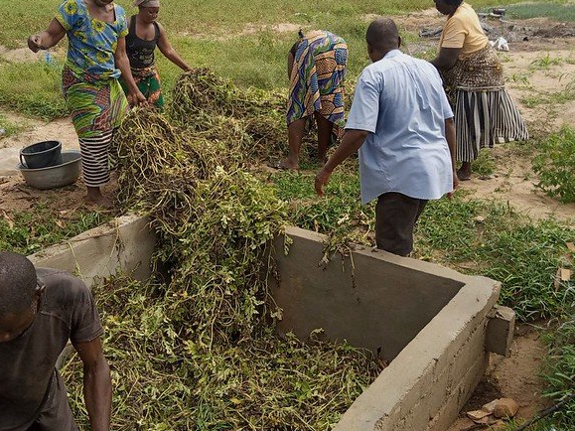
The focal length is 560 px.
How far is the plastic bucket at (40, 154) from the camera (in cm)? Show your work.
Edge pixels: (19, 158), (61, 150)
Real span ≈ 37.7 cm
Span in the image = √((61 - 19)² + (158 - 150)²) = 43 px
Depth = focal length · real span / span in the image = 560 · 37.7 / 43 = 491.0 cm
